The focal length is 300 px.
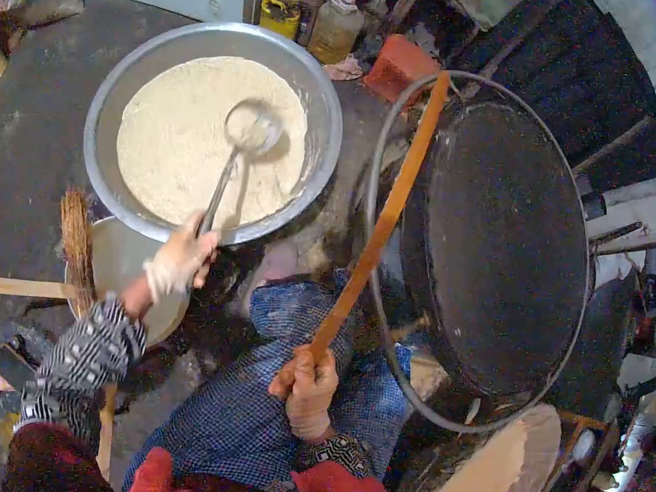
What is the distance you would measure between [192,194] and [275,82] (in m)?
0.354

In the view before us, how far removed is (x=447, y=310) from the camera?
0.465 meters

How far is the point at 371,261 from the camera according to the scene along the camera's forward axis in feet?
1.194

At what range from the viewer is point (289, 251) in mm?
917

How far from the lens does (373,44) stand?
1.005m

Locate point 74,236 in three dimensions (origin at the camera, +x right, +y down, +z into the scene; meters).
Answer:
(-0.446, -0.018, 0.402)

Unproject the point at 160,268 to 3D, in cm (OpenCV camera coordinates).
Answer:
(-20.9, 2.8, 33.9)

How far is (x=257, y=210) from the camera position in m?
0.621

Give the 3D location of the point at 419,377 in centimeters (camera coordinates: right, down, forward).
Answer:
(35.3, 47.1, 100.6)

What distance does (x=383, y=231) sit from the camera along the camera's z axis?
14.16 inches

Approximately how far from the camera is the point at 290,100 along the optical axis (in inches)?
26.92

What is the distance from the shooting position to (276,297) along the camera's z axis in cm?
59.2

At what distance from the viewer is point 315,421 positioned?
35.6 centimetres
